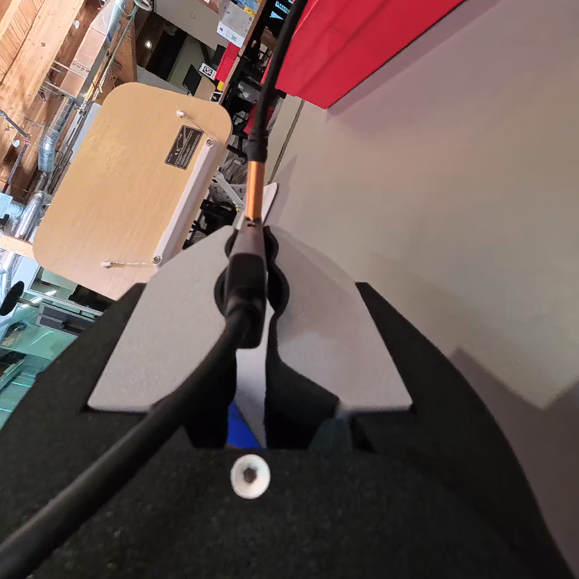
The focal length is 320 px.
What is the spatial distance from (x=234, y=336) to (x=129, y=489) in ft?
0.107

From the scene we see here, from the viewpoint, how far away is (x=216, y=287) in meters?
0.092

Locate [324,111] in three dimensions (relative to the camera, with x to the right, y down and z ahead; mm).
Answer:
(49, -269, 459)

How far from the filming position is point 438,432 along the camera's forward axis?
65mm

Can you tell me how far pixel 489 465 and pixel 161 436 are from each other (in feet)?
0.183

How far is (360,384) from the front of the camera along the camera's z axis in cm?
7.1

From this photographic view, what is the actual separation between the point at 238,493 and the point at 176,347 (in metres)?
0.034

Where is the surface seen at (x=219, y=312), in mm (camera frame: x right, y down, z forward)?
(-19, 5, 84)

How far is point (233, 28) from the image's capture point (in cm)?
222.9

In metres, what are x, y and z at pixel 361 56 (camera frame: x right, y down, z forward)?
(0.078, -0.260, 0.337)

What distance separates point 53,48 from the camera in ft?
12.724

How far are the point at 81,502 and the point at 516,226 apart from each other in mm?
193

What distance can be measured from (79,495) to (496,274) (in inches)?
7.10

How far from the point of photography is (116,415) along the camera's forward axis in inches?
2.41

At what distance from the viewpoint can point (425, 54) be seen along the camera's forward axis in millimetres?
284

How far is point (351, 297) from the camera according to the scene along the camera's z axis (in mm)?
93

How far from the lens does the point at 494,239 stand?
0.173 meters

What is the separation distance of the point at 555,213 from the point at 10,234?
6.142 meters
